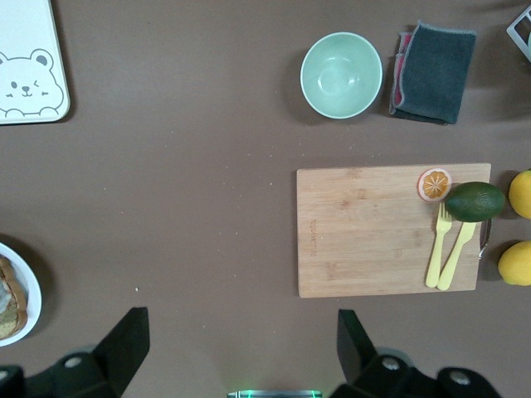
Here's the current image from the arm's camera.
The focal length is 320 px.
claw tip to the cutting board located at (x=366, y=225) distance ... 44.0 cm.
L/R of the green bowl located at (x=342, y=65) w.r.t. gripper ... Right.
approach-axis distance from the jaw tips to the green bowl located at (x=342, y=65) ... 36.2 cm.
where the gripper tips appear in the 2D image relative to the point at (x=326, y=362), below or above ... Above.
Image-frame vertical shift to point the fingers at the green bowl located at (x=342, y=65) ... Up.
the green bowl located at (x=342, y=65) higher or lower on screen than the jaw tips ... Higher.
